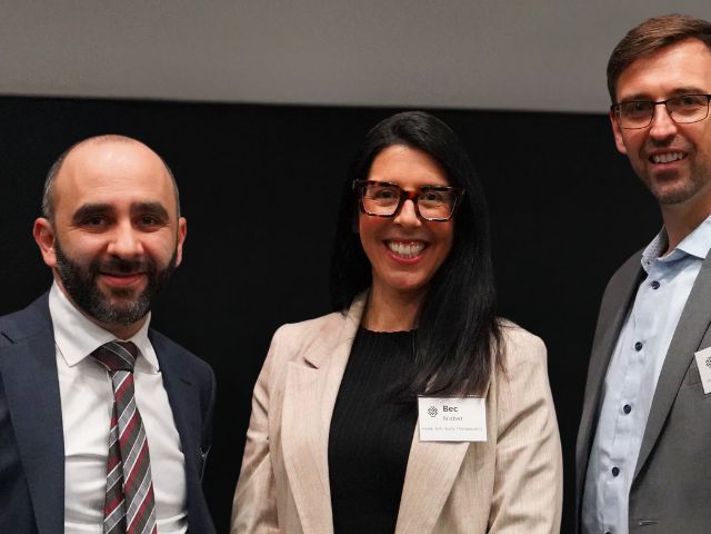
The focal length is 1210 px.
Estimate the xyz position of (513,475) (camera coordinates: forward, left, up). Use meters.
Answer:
(2.37, -0.31, -0.41)

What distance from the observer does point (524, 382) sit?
2443 millimetres

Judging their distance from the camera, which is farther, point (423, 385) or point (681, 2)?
point (681, 2)

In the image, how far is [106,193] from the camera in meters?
2.32

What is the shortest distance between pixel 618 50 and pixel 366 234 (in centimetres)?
66

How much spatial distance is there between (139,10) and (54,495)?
6.30ft

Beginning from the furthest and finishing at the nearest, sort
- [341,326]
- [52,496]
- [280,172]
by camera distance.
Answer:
[280,172] > [341,326] > [52,496]

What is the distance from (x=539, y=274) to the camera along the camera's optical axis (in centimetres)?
373

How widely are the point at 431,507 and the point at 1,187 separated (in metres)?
1.85

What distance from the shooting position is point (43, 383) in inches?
90.0

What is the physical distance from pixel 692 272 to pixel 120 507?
1.23m

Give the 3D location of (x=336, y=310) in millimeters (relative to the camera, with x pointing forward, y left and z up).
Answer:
(2690, 43, -97)

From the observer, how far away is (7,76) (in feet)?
12.0

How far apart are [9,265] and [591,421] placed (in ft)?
6.08

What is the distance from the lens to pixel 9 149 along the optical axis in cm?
357

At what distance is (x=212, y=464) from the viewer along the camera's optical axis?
145 inches

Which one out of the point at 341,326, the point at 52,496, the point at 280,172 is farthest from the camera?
the point at 280,172

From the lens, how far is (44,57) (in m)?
3.67

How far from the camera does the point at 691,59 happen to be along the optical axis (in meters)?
2.43

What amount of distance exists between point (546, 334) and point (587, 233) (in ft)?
1.11

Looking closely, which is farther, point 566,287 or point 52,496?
point 566,287

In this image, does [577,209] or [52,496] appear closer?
[52,496]

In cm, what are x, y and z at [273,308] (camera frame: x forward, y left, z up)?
(367, 25, -13)
